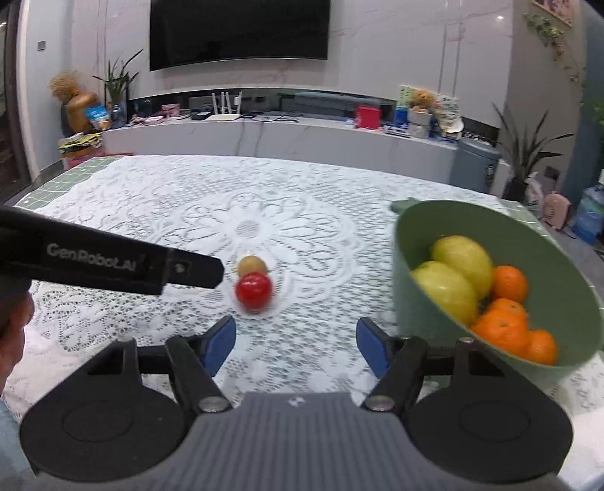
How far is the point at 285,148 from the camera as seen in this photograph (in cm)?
156.9

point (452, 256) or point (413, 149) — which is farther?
point (413, 149)

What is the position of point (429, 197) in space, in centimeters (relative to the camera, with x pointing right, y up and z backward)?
(22.5, 8.6, -46.4)

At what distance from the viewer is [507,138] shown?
1453 mm

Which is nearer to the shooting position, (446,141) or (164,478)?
(164,478)

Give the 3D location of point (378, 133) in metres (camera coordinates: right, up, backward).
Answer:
(0.430, 0.629, -1.467)

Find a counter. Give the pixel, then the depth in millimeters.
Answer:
[263, 136], 1545 millimeters

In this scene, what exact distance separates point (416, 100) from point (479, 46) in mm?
638

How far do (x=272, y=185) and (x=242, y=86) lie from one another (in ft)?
5.087

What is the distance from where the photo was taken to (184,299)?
23.6 centimetres

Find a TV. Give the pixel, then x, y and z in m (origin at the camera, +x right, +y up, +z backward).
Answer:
[236, 33], at (-0.388, 1.302, -1.350)

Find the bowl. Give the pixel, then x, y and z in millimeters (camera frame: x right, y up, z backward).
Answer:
(415, 242), at (101, 3, -239)

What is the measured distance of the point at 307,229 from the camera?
0.345m

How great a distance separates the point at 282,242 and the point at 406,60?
1.686 meters

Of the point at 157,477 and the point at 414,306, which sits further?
the point at 414,306

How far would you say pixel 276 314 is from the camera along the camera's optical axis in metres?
0.230

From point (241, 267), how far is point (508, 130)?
199.4cm

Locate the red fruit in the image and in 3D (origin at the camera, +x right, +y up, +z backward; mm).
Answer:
(253,291), at (-39, -37, -224)

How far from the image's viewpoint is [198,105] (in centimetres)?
173.7

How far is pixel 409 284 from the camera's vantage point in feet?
0.499

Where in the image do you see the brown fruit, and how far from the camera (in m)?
(252,264), 0.248 m

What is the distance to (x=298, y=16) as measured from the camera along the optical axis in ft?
4.119
